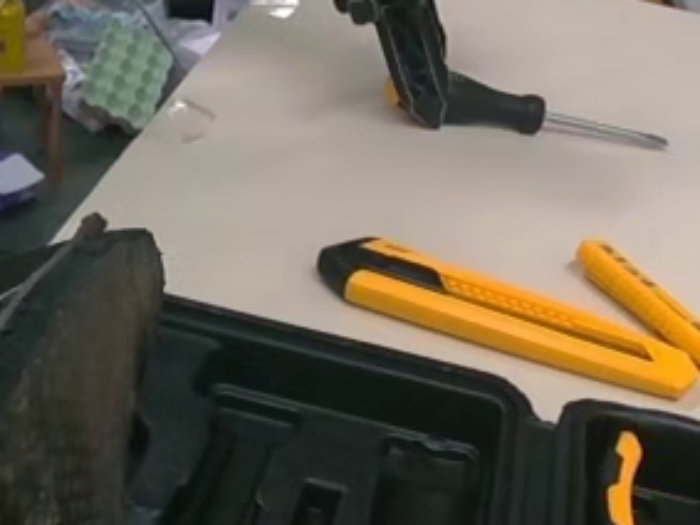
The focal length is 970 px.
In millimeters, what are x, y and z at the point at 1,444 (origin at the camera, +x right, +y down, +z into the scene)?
(-22, 11, 65)

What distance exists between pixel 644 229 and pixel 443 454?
0.195 meters

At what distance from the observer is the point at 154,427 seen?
0.274 m

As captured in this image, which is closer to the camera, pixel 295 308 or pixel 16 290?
pixel 16 290

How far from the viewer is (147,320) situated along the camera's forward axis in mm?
101

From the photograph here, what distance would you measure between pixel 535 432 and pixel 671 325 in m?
0.105

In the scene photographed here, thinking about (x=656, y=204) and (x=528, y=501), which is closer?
(x=528, y=501)

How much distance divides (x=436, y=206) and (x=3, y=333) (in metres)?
0.350

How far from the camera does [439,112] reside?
1.538 feet

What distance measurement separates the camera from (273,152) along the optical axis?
1.417 feet

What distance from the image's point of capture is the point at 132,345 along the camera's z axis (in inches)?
3.74

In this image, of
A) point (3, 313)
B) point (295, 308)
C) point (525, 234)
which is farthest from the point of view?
point (525, 234)

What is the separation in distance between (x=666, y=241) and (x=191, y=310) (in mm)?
222

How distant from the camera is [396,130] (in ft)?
1.524

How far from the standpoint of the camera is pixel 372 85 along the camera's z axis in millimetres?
498

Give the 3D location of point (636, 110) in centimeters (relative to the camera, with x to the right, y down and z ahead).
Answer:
(16.1, -8.6, 52.9)

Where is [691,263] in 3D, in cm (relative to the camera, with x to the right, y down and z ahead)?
(14.7, 0.1, 41.0)

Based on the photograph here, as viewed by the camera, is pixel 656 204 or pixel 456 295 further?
pixel 656 204

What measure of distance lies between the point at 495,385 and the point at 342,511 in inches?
2.47

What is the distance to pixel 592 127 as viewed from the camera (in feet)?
1.614

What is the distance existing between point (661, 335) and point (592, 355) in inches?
1.60

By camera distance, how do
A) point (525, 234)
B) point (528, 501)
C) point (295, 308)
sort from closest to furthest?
point (528, 501) → point (295, 308) → point (525, 234)

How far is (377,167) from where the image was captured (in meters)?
0.435
